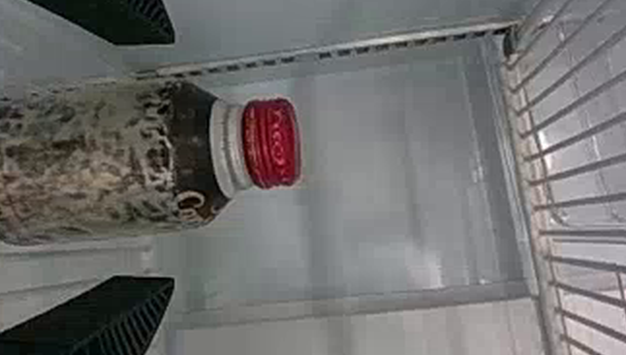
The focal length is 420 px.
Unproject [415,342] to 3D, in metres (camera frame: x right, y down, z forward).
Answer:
(0.071, 0.114, 0.294)

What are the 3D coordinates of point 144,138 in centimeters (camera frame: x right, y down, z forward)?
(-6.2, -1.4, 15.7)

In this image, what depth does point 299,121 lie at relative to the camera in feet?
1.080

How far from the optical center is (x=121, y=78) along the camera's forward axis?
301mm

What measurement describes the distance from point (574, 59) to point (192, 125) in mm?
196

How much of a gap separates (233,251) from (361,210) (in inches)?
4.03

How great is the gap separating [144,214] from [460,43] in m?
0.247

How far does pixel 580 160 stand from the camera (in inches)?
8.79

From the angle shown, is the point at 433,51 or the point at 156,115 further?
the point at 433,51

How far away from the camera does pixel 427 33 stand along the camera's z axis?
0.289m

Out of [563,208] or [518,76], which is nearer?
[563,208]

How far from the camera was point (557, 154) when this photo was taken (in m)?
0.249

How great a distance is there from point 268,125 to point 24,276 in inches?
5.67

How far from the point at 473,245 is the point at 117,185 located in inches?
9.72

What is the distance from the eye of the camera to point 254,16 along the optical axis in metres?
0.251

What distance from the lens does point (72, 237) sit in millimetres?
179

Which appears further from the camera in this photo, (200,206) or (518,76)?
(518,76)

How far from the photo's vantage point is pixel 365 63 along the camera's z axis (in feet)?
1.044

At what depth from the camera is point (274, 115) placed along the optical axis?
0.555 feet

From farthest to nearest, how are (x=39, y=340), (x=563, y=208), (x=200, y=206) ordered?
(x=563, y=208) > (x=200, y=206) > (x=39, y=340)

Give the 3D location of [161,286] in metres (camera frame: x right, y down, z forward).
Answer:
(-0.056, 0.040, 0.160)

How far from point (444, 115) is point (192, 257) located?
8.71 inches

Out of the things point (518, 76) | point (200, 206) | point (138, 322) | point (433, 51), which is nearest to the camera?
point (138, 322)
